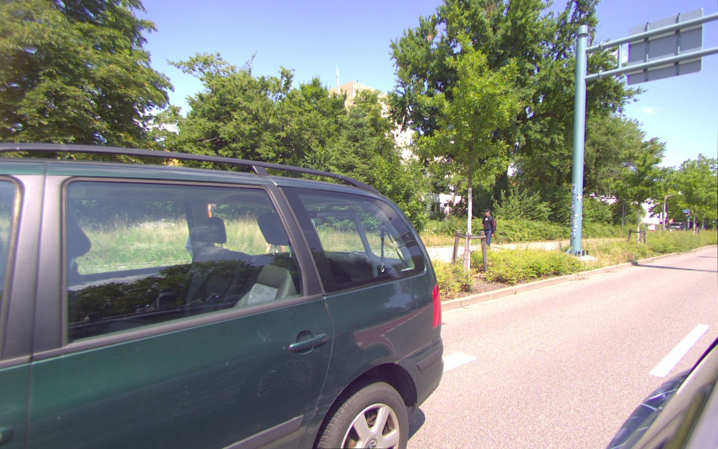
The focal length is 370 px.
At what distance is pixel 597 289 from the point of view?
840cm

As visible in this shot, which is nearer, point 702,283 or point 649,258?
point 702,283

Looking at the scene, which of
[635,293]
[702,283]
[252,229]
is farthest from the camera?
[702,283]

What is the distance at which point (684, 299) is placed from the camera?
7.30 metres

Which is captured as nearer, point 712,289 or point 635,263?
point 712,289

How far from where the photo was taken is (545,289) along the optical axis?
27.3ft

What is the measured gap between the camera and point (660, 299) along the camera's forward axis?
286 inches

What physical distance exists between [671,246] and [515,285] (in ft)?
49.6

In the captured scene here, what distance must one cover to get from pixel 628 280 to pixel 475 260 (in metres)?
4.06

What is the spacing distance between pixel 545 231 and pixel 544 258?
15276mm

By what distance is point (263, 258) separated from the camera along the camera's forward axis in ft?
10.4

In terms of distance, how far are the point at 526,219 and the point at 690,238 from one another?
823 centimetres

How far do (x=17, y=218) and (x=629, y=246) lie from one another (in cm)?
1808

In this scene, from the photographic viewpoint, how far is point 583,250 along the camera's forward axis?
41.5ft

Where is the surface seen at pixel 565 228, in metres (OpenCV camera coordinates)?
(14.25, 0.57, 25.06)

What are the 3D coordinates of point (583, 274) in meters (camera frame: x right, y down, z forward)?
(6.35, 1.43, 10.26)

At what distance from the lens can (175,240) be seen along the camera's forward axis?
1510 mm

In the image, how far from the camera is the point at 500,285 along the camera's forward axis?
26.7 feet

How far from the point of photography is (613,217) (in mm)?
33452

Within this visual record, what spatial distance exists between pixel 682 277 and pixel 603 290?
401cm

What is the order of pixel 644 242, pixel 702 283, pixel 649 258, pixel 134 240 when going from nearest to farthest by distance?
1. pixel 134 240
2. pixel 702 283
3. pixel 649 258
4. pixel 644 242

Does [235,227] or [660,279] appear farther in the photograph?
[660,279]

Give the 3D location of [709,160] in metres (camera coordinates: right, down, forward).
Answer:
(57.85, -9.29, 60.34)
